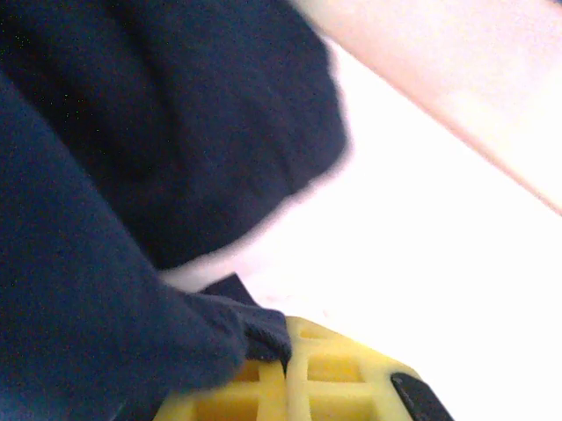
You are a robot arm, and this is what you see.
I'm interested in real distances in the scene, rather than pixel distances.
The distance of the spot at pixel 470,301 from the spot at pixel 386,34 is about 30.1 cm.
Of the two, the spot at pixel 463,352 and the spot at pixel 340,52, the farther is the spot at pixel 340,52.
Measured from the camera, the farther of the spot at pixel 386,34 and the spot at pixel 330,323 is the spot at pixel 386,34.
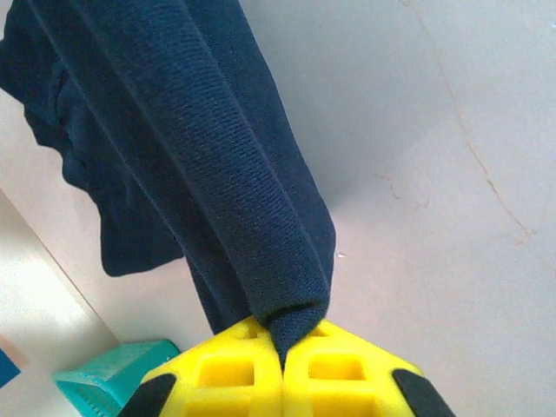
The distance of the spot at pixel 262,338 from the spot at pixel 386,121 is about 15.4 cm.
Of the two, the spot at pixel 368,308 and the spot at pixel 476,82, the farther is the spot at pixel 368,308.
Measured from the camera, the farther of the spot at pixel 386,121 and the spot at pixel 423,26 is the spot at pixel 386,121.
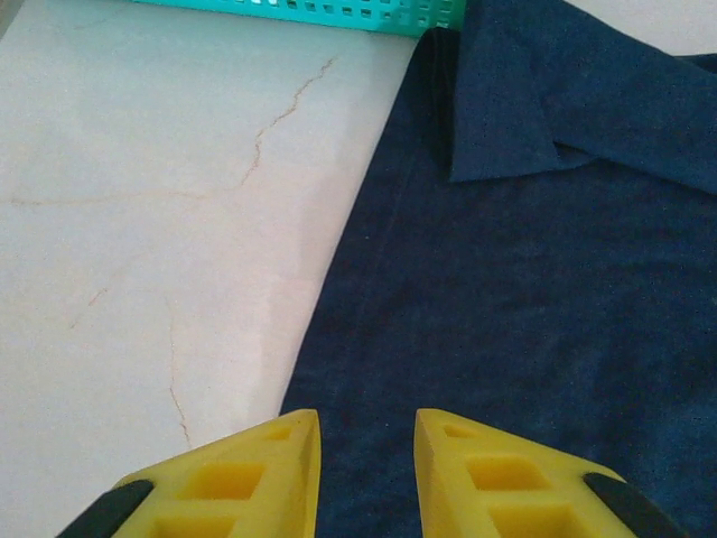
The distance of the spot at pixel 224,385 from the spot at pixel 640,188 is about 22.8 cm.
